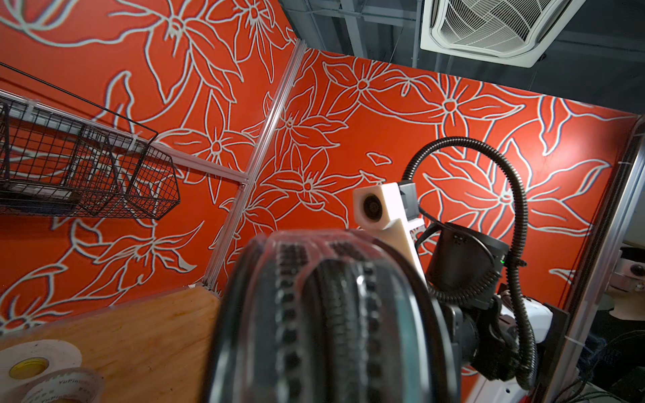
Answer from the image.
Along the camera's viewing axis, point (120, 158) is 49.4 cm out.
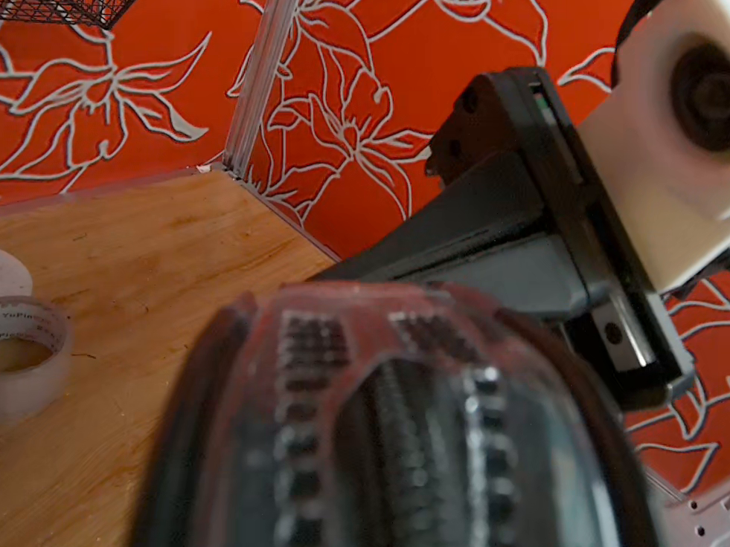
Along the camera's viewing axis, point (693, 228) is 10.7 cm out.
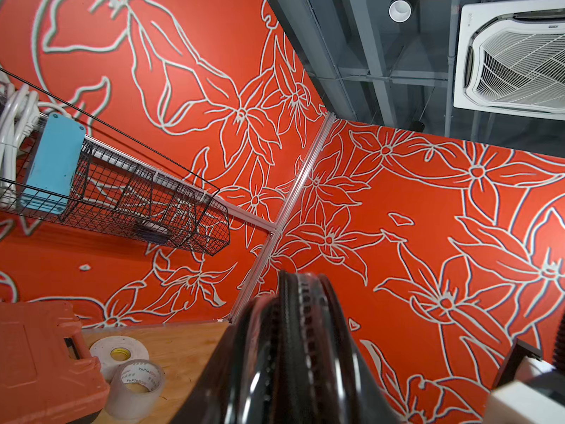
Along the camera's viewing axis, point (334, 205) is 94.9 cm out.
